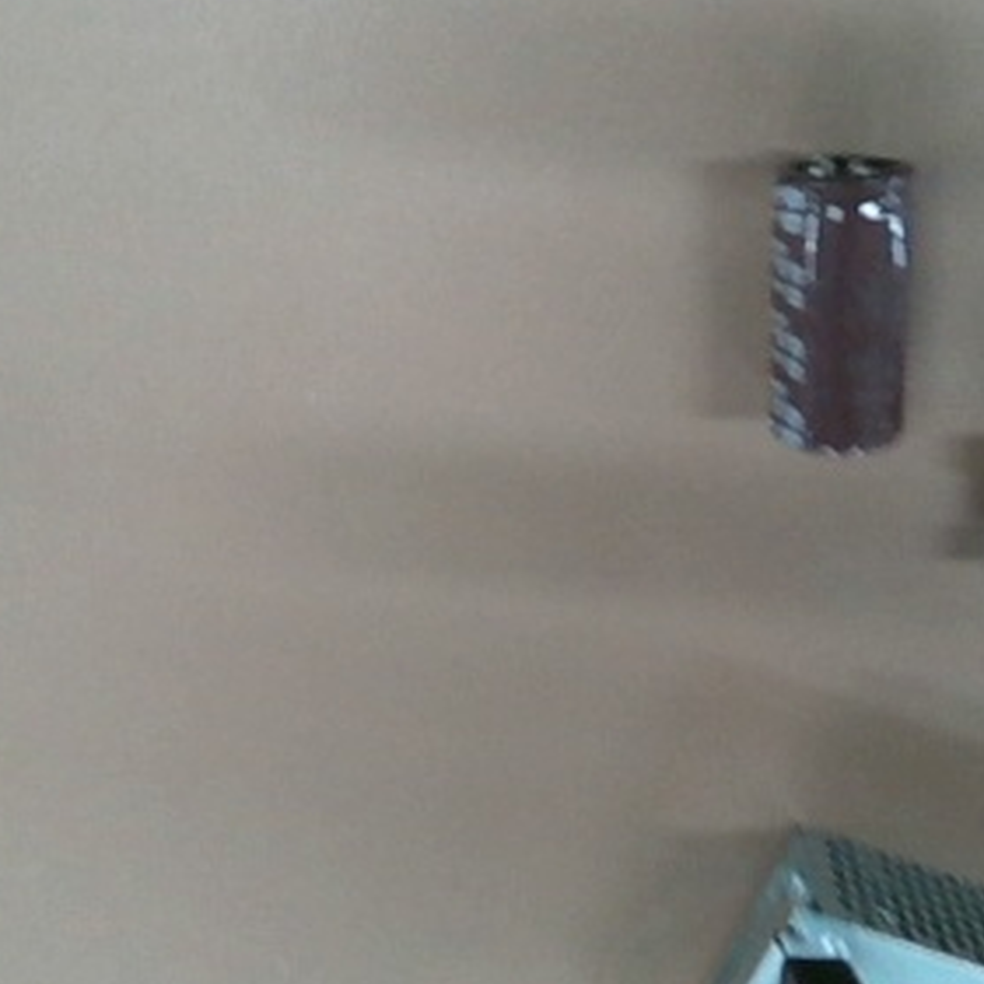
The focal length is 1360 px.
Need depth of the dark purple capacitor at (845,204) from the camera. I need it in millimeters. Approximately 286 mm.
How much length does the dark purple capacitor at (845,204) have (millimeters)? Approximately 65 mm.
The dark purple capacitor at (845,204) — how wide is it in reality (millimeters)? Approximately 29 mm.
